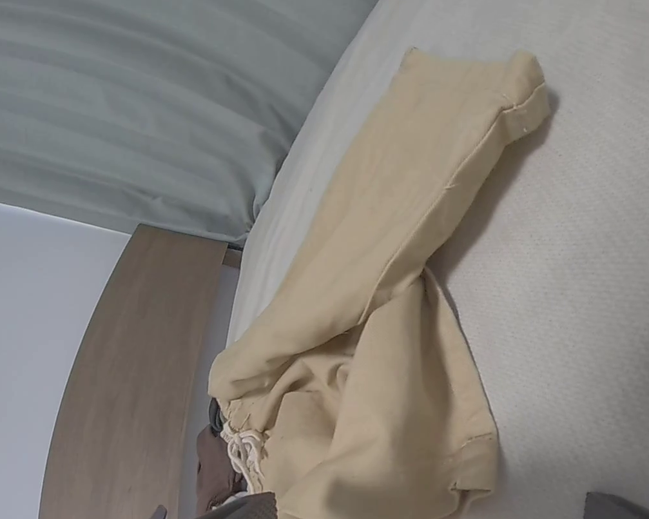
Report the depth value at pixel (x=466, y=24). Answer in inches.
about 8.7 in
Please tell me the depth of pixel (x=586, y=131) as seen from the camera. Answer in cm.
about 9.1 cm
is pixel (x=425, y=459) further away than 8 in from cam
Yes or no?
no
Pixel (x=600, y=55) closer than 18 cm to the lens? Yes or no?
yes
